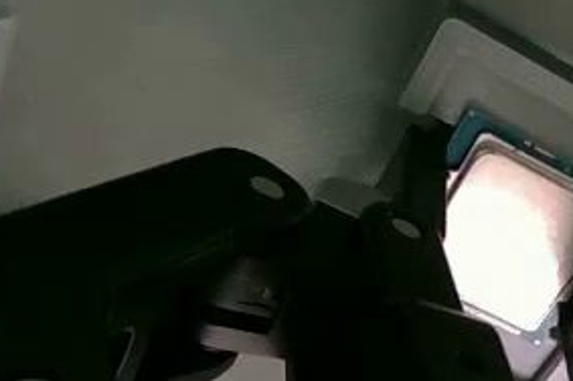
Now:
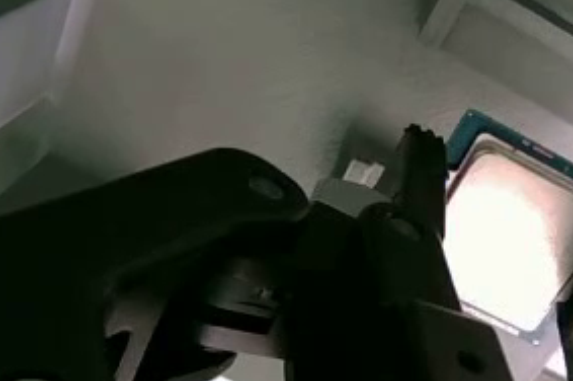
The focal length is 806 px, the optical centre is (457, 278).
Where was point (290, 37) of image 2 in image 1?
[249, 91]
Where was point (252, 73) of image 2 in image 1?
[205, 133]
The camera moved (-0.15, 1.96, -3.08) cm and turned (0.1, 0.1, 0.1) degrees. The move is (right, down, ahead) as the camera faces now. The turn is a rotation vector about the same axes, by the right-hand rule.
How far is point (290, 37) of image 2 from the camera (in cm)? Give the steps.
Same point in image 1: (249, 91)
Lens distortion: small
Corrected for the turn = (249, 91) rotated by (-0.1, -0.1, -0.1) degrees = (247, 93)
Shift in y = 93 - 37 = 56 px
Pixels from centre = 93 - 278 = -185 px
Depth = (focal length · move down - pixels from centre · move ahead) / shift = (806 · 1.96 - (-185) · (-3.08)) / 56 = (1579.76 - 569.8) / 56 = 1009.96 / 56 = 18.0 cm
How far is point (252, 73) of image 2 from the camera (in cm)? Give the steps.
Same point in image 1: (205, 133)
Lens distortion: small
Corrected for the turn = (205, 133) rotated by (-0.1, -0.1, -0.1) degrees = (203, 135)
Shift in y = 135 - 73 = 62 px
Pixels from centre = 135 - 278 = -143 px
Depth = (focal length · move down - pixels from centre · move ahead) / shift = (806 · 1.96 - (-143) · (-3.08)) / 62 = (1579.76 - 440.44) / 62 = 1139.32 / 62 = 18.4 cm
